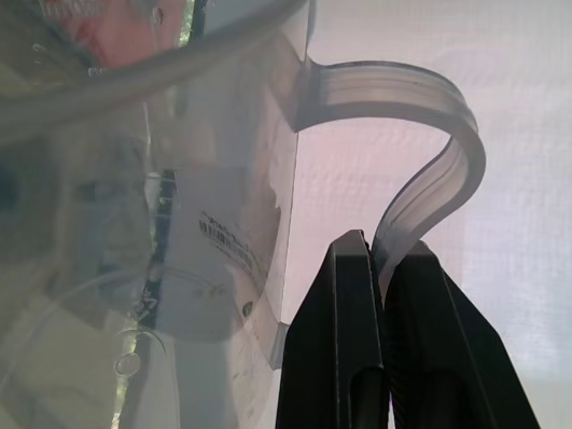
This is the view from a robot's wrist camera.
Query: What distance is the spot at x=339, y=280 from the camera at?
Result: 7.4 cm
Query: How far does the spot at x=423, y=305 lie from the point of view of this shot?
Result: 6.9 cm
Query: Depth reading at the spot at x=432, y=321?
Result: 6.6 cm
Query: Estimate the real-world distance between the spot at x=366, y=290 and the spot at x=423, y=305.
Result: 0.9 cm
Query: How far off is the spot at x=396, y=307 from whoever took this picture?
Result: 7.2 cm
